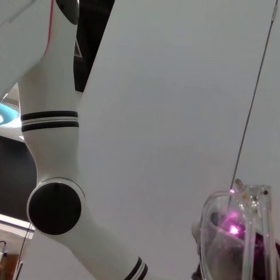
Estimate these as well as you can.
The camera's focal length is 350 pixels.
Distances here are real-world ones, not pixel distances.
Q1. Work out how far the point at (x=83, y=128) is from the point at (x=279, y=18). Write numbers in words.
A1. fifty-two centimetres

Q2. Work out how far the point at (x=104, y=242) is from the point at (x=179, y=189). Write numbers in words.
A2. thirty-three centimetres

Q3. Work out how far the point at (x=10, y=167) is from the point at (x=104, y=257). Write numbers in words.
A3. three hundred seventy-one centimetres

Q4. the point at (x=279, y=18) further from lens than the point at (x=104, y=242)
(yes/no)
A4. yes

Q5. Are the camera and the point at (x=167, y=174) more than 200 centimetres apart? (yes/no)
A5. no

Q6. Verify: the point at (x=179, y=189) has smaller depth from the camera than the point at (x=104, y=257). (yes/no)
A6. no

